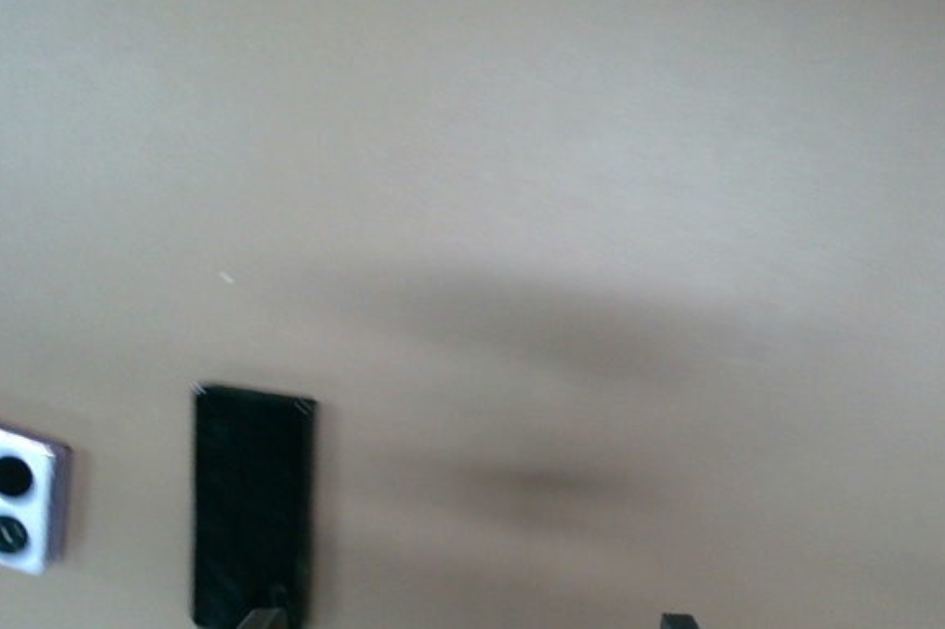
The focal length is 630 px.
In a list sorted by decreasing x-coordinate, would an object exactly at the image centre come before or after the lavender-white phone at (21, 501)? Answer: Before.
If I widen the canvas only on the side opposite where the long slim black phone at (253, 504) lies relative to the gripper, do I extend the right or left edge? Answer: Right.
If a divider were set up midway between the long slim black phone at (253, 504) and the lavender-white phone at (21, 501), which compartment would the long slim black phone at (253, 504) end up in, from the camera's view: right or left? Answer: Right.
